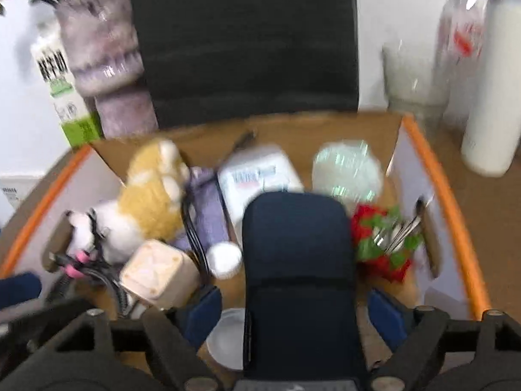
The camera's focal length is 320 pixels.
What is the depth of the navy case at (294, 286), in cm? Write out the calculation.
Real size ~ 6.3 cm
Edges: (246, 287), (356, 285)
Size in the image = sqrt((356 - 246)**2 + (287 - 285)**2) = 110 px
Depth = focal length * real size / size in the image = 320 * 6.3 / 110 = 18.3 cm
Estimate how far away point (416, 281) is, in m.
0.21
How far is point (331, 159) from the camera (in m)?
0.24
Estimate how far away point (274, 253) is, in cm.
18.4
